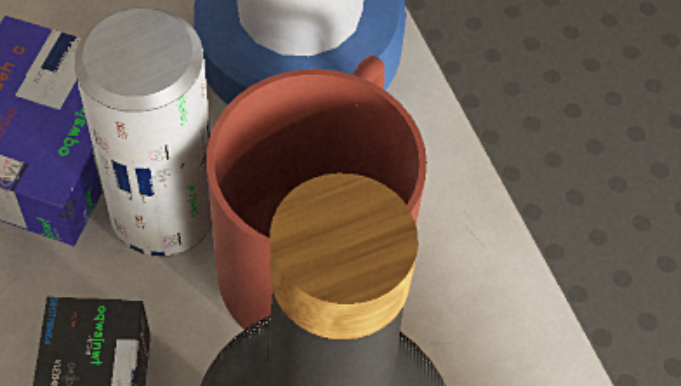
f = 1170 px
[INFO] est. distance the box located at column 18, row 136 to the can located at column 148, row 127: 4.6 in.
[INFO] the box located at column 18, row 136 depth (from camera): 21.8 in.
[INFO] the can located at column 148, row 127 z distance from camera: 18.4 in.
